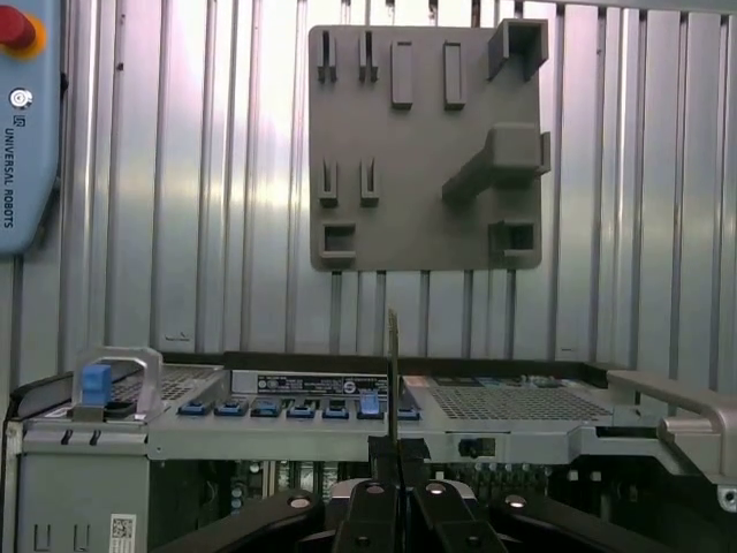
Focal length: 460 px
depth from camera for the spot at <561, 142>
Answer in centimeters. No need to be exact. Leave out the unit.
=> 42
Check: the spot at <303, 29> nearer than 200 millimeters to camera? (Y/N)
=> N
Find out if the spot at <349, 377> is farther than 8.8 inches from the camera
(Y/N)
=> Y
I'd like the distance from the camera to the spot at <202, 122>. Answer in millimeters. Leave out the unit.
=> 403
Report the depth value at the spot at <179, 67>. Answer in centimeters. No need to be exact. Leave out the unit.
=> 40
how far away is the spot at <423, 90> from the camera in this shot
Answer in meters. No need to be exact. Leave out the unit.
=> 0.40
